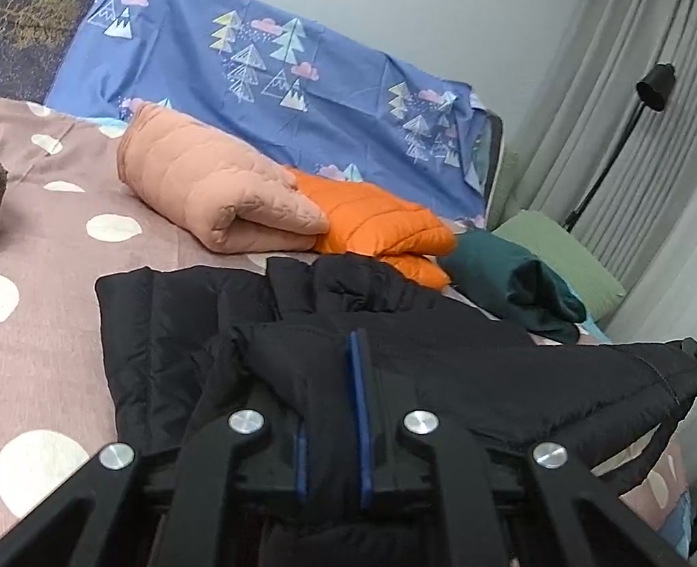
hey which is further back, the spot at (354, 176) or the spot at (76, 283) the spot at (354, 176)
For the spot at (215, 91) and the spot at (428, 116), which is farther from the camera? the spot at (428, 116)
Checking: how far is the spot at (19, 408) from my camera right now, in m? 0.21 m
